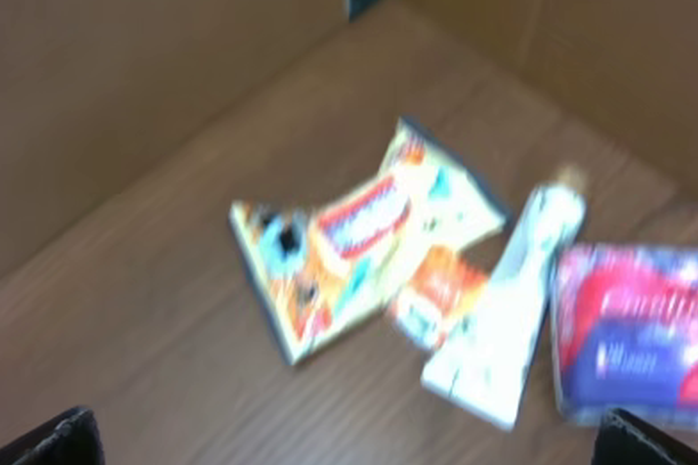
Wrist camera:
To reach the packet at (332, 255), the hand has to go left.
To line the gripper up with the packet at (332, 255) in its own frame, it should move 12 millimeters to the left and 145 millimeters down.
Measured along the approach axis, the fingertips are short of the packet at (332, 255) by 348 millimeters.
